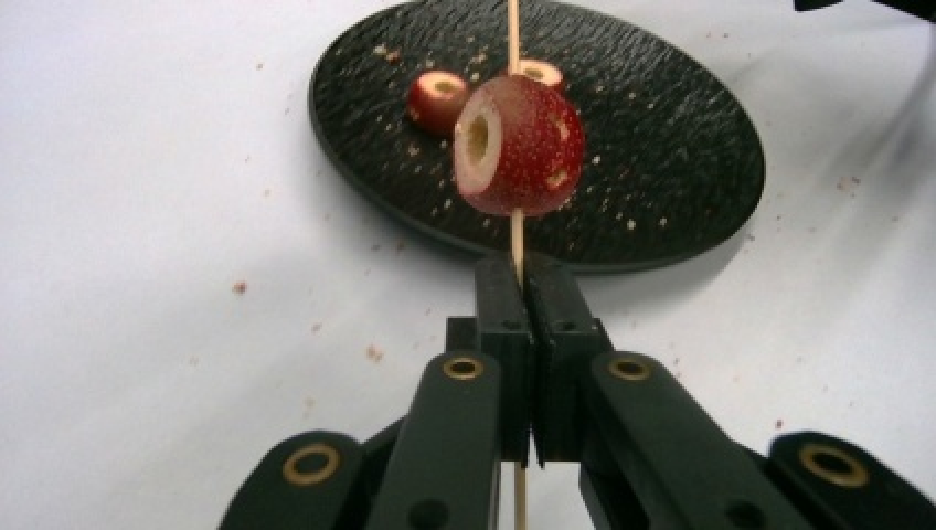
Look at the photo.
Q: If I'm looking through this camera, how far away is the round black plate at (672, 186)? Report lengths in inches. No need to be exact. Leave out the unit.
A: 8
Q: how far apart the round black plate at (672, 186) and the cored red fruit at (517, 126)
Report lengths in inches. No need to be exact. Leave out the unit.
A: 6
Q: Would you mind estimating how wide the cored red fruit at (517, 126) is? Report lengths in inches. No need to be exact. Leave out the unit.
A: 1
